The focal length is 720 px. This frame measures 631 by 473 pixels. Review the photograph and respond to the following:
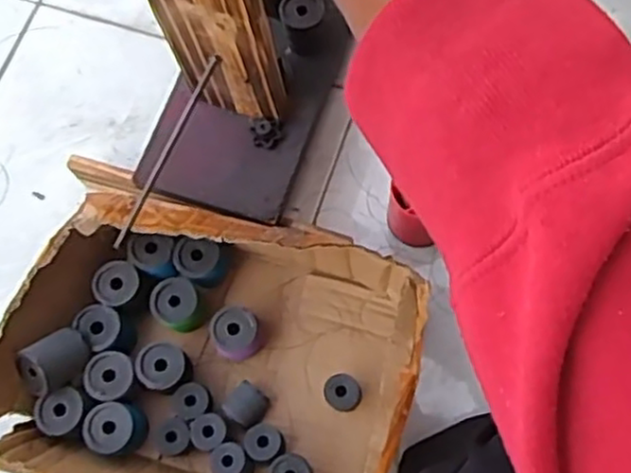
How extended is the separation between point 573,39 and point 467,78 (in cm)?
2.9

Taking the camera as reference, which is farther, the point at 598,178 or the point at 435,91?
the point at 435,91

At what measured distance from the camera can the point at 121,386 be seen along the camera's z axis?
0.670 m

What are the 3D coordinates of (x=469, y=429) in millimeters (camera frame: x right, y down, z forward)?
(145, 182, 664)

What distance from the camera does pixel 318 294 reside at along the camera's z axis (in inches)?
28.86

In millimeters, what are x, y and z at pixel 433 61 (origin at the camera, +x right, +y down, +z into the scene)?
(31, -45, 183)

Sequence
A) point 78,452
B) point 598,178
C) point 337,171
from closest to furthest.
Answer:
point 598,178 → point 78,452 → point 337,171

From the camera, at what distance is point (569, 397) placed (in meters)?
0.164

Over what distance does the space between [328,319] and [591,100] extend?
568 millimetres

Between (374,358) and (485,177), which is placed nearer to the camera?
(485,177)

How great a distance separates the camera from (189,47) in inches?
25.29

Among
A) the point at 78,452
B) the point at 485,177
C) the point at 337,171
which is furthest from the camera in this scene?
the point at 337,171

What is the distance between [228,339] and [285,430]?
4.15 inches

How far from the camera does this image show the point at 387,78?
192 mm

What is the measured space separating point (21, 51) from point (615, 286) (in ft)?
2.745

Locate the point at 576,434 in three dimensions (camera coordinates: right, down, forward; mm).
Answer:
(62, 47, 165)

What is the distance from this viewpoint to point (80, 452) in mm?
666

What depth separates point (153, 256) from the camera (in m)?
0.707

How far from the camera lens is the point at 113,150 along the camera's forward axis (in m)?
0.807

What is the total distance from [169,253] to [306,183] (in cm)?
16.8

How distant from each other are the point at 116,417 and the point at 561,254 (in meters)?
0.580

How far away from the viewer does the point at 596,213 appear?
155 mm

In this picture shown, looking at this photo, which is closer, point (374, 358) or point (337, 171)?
point (374, 358)
